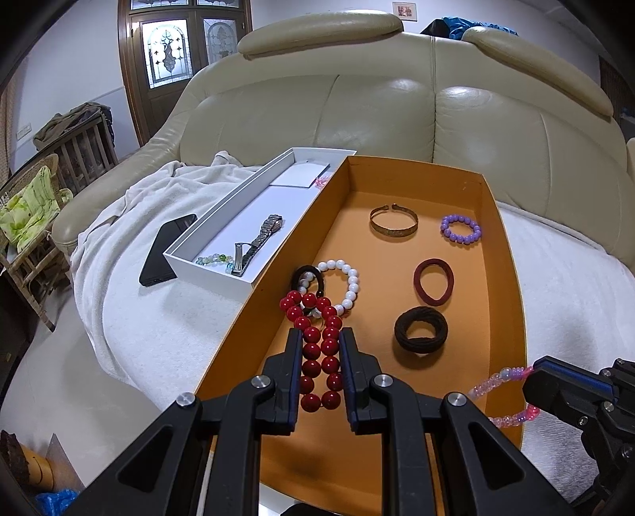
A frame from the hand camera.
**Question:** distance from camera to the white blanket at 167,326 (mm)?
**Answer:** 235 mm

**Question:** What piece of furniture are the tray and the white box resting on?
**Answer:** A cloth-covered sofa

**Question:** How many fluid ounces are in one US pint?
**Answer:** 16 fluid ounces

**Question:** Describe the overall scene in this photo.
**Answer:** An orange tray holding bracelets and hair ties sits on a cream sofa covered with white cloth, next to a white box with a watch in it and a black phone. Black gripper arms reach in from the bottom, and strings of beads hang from them. A wooden door with patterned glass and a wooden chair are in the background.

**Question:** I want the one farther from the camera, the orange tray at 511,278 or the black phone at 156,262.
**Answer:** The black phone

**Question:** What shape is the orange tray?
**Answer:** The orange tray is rectangular with raised sides.

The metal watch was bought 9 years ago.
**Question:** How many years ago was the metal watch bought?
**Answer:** 9 years ago

